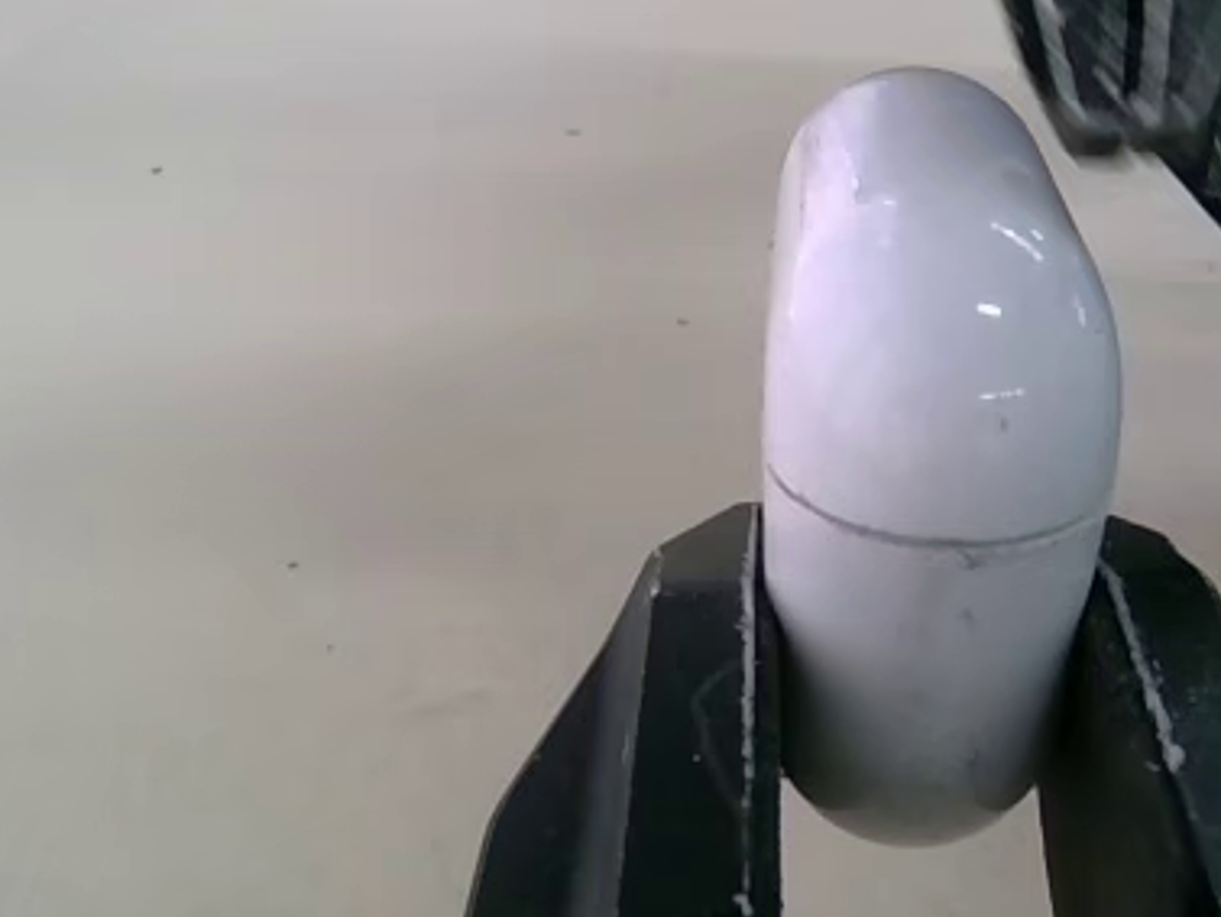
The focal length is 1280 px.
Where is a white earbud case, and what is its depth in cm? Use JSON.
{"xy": [934, 432], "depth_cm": 6.5}
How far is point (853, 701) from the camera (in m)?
0.073
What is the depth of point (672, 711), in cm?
6.7
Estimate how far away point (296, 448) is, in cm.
20.8
